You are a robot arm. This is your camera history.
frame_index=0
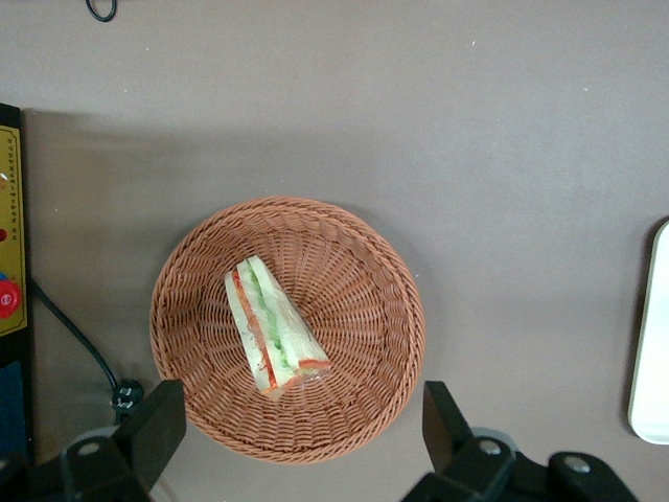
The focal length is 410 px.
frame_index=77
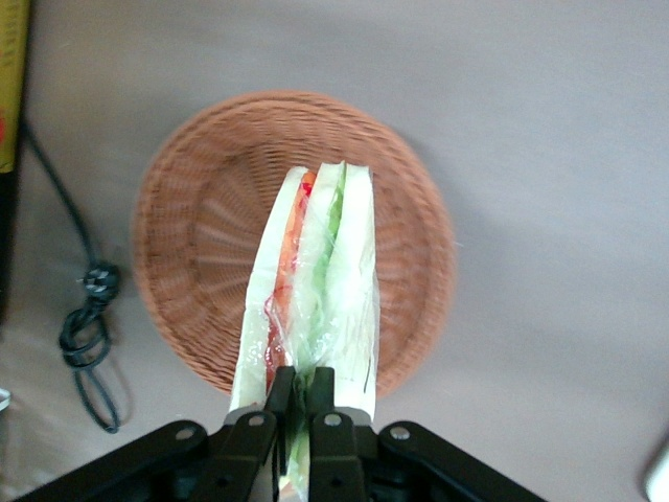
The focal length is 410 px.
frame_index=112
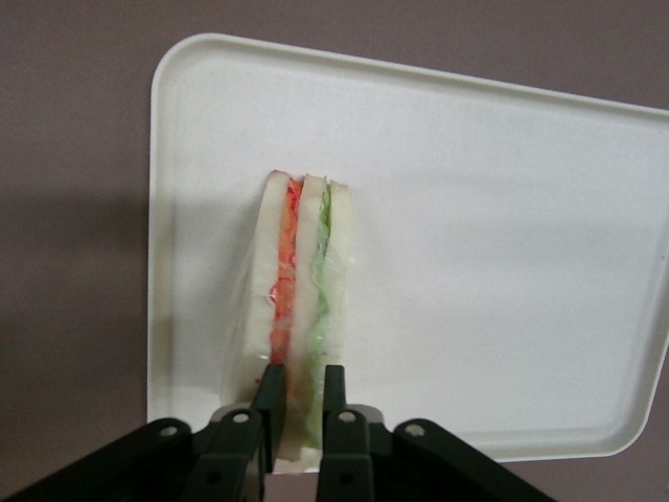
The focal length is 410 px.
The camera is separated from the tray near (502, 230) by 11.0 inches.
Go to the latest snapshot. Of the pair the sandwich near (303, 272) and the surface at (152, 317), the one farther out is the surface at (152, 317).
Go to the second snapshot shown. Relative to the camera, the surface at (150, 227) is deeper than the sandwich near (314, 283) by 8.6 inches.
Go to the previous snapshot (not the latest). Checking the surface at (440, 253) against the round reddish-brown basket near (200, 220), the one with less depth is the surface at (440, 253).
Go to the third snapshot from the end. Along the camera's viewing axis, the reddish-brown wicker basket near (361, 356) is 18.3 inches out.
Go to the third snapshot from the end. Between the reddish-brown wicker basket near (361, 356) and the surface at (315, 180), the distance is 8.1 inches.
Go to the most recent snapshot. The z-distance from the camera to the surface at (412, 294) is 10.9 inches.
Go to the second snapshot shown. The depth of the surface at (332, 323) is 5.9 inches.
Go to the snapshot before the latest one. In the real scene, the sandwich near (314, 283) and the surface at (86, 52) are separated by 15.7 inches, point to point.
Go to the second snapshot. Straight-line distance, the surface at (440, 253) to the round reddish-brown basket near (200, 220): 9.3 inches.
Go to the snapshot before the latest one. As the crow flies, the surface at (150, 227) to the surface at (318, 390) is 11.9 inches.
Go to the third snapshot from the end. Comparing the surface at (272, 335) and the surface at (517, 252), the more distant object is the surface at (517, 252).
